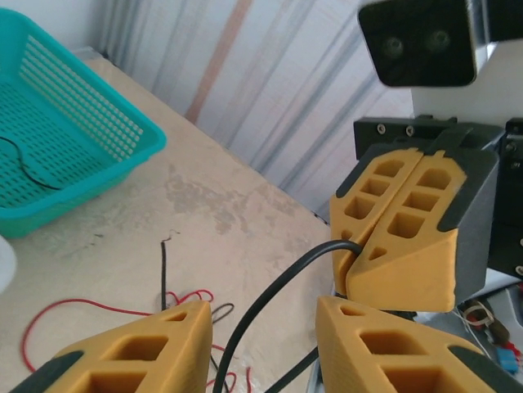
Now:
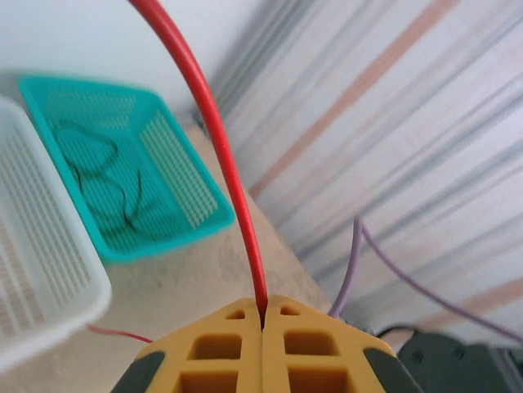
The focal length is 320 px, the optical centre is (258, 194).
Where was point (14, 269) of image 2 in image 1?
out of view
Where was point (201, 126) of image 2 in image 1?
[106, 55]
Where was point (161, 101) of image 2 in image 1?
[28, 20]
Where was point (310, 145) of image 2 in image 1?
[235, 40]
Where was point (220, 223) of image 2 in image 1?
[149, 149]
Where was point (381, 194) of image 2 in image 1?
[326, 73]
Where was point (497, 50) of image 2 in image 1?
out of view
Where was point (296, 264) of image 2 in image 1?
[257, 177]
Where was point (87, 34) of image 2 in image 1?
out of view
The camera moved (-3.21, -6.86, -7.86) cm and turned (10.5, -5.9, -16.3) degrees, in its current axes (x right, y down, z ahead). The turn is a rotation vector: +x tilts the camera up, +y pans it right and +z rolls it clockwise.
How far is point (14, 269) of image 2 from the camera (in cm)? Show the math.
In image 1: out of view, so can't triangulate
Depth ≈ 41.6 cm
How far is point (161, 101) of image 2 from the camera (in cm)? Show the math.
In image 1: (28, 20)
Lens distortion: small
Without the rotation = (28, 20) rotated by (-10.5, 5.9, 16.3) degrees = (132, 52)
Disparity in y = 52 - 101 = -49 px
Pixels from centre = 52 - 194 = -142 px
Depth = (focal length * move down - pixels from centre * move ahead) / disparity = (320 * (-6.86) - (-142) * (-7.86)) / (-49) = (-2195.2 - 1116.12) / (-49) = -3311.32 / (-49) = 67.6 cm
